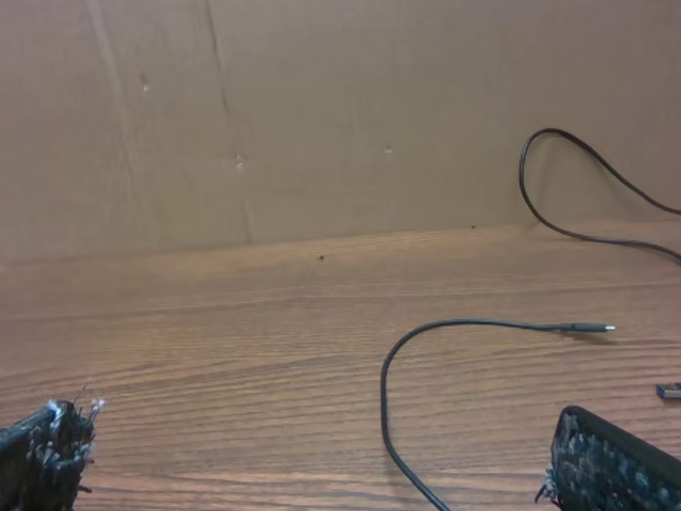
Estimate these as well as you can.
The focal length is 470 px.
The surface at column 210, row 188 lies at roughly 63cm from the camera.
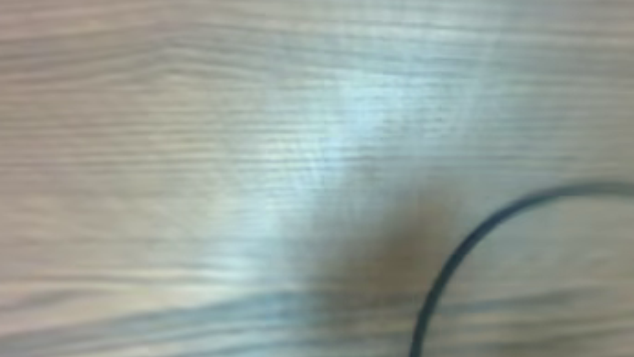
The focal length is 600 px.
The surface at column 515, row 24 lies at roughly 22cm from the camera.
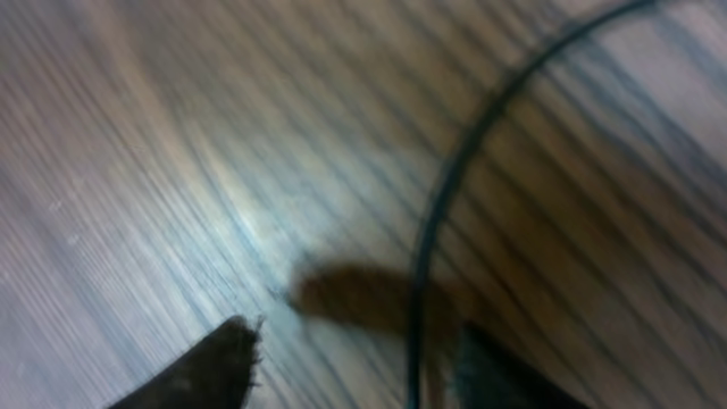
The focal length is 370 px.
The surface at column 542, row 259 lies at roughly 9cm from the camera.
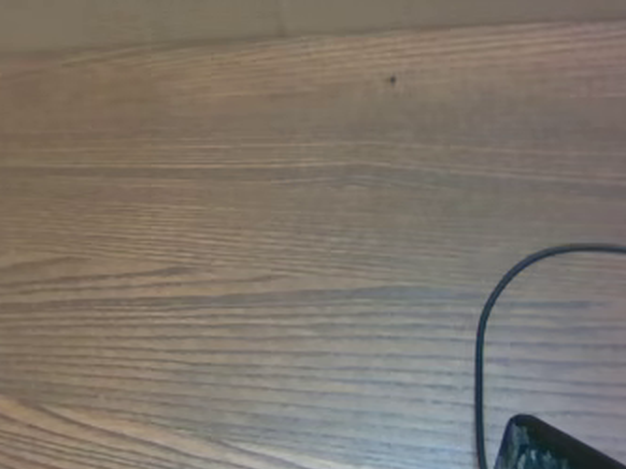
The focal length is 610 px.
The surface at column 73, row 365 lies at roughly 42cm from the camera.
